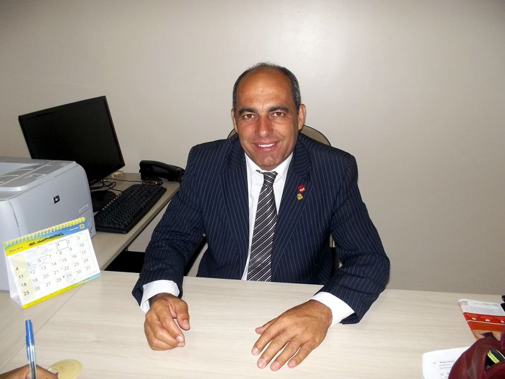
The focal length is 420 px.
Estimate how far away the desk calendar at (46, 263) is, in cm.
105.8
